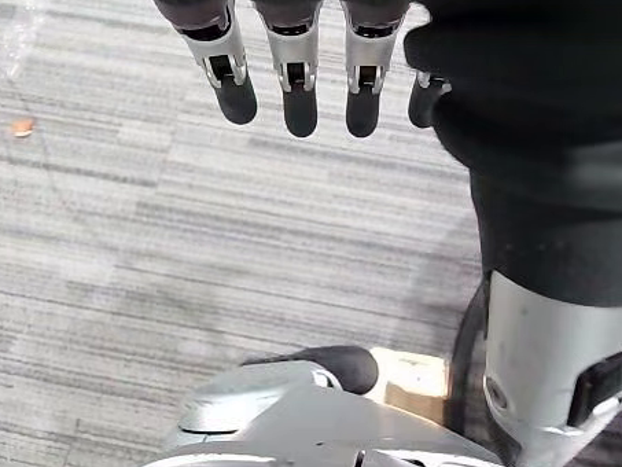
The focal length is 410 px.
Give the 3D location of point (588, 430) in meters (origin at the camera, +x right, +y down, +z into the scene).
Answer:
(0.056, 0.040, 0.080)

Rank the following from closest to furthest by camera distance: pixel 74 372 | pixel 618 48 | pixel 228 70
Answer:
1. pixel 618 48
2. pixel 228 70
3. pixel 74 372

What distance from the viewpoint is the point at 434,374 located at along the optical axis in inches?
21.24

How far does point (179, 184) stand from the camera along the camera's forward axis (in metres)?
0.645

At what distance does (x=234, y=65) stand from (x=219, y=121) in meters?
0.546

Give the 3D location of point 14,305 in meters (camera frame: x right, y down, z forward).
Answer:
(-0.409, 0.100, 0.610)

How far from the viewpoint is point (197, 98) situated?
2.265 feet

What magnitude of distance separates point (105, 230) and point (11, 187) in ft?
0.547

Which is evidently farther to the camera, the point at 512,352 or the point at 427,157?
the point at 427,157

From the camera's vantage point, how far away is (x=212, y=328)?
578 mm

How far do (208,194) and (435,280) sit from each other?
1.179 feet

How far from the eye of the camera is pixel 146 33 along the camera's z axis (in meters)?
0.739

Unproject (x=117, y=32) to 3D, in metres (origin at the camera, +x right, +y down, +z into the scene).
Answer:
(-0.331, -0.346, 0.743)

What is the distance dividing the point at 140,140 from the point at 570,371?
2.293 ft

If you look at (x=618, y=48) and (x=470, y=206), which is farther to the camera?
(x=470, y=206)

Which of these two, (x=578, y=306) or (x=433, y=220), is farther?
(x=433, y=220)

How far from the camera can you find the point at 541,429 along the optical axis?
3.22 inches

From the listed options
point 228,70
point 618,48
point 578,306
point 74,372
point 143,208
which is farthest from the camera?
point 143,208

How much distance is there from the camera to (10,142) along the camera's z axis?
2.251 ft

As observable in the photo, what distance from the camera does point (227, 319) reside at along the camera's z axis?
0.580 meters

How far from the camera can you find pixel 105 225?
2.077 feet

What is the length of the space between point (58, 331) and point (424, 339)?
0.499 m

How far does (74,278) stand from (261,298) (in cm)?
26.5
